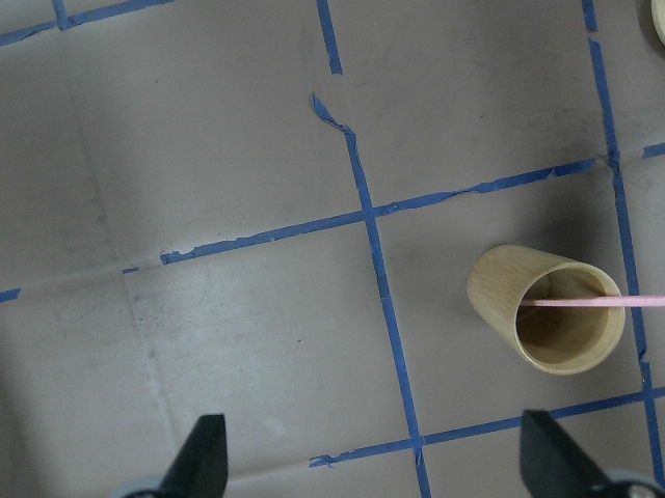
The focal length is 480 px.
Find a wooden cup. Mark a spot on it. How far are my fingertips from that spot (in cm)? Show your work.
Where the fingertips would meet: pixel (370, 426), depth ≈ 16.0 cm
Wooden cup: pixel (546, 322), depth ≈ 43.5 cm
Ahead = object depth - fingertip depth = 43.5 - 16.0 = 27.5 cm
Right of the fingertips ≈ 17.7 cm
Down from the fingertips ≈ 0.9 cm
Straight-line distance = √(ahead² + right² + down²) = √(27.5² + 17.7² + 0.9²) = 32.7 cm
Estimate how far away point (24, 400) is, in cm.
49.4
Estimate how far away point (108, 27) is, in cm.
44.8
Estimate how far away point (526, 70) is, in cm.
44.6
